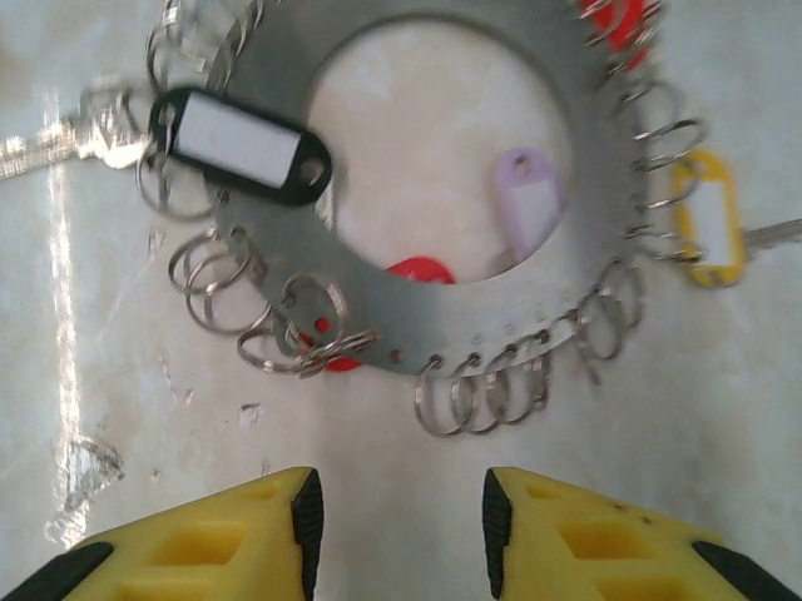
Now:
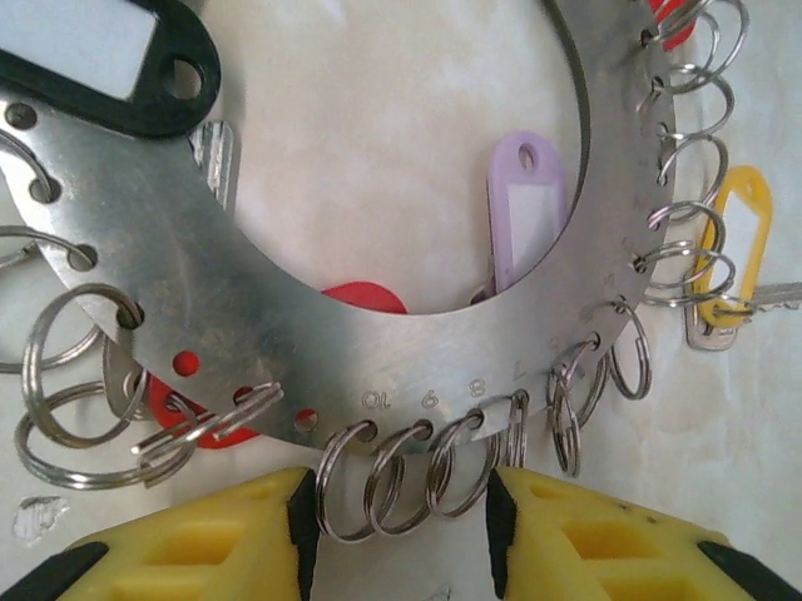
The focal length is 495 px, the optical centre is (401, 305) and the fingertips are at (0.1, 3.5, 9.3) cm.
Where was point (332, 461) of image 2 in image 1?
[419, 381]
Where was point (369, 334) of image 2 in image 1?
[430, 300]
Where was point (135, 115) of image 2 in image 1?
[285, 194]
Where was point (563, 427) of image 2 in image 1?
[588, 354]
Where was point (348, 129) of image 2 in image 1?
[400, 164]
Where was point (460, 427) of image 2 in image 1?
[502, 357]
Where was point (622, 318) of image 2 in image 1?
[621, 273]
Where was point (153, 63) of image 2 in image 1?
[295, 165]
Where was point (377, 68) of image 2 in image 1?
[415, 121]
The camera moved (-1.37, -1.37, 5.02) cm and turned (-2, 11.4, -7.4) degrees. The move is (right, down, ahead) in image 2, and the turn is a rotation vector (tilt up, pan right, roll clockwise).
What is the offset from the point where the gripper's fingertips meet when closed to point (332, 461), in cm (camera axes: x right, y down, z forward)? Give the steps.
In image 1: (419, 381)
Lens distortion: small
Without the rotation = (419, 381) rotated by (2, -11.4, 7.4) degrees = (311, 360)
Disparity in y = 360 - 461 = -101 px
Pixels from centre = 360 - 305 = 55 px
Depth = (focal length * move down - pixels from centre * move ahead) / disparity = (495 * (-1.37) - 55 * 5.02) / (-101) = (-678.15 - 276.1) / (-101) = -954.25 / (-101) = 9.4 cm
Right of the camera = (x - centre x) * depth / focal length = (332 - 401) * 9.4 / 495 = -1.3 cm
Down from the camera = (y - centre y) * depth / focal length = (461 - 305) * 9.4 / 495 = 3.0 cm
From the fingertips = (right, down, depth) - fingertips = (-1.3, 3.0, 9.4) - (0.1, 3.5, 9.3) = (-1.4, -0.5, 0.1) cm
Between the fingers? yes
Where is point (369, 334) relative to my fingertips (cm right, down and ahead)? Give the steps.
In image 1: (430, 300)
Lens distortion: small
Without the rotation = (430, 300) rotated by (2, -11.4, 7.4) degrees = (333, 280)
Disparity in y = 280 - 334 = -54 px
Pixels from centre = 280 - 305 = -25 px
Depth = (focal length * move down - pixels from centre * move ahead) / disparity = (495 * (-1.37) - (-25) * 5.02) / (-54) = (-678.15 - (-125.5)) / (-54) = -552.65 / (-54) = 10.2 cm
Right of the camera = (x - centre x) * depth / focal length = (369 - 401) * 10.2 / 495 = -0.7 cm
Down from the camera = (y - centre y) * depth / focal length = (334 - 305) * 10.2 / 495 = 0.6 cm
From the fingertips = (right, down, depth) - fingertips = (-0.7, 0.6, 10.2) - (0.1, 3.5, 9.3) = (-0.8, -2.9, 0.9) cm
Between the fingers? no
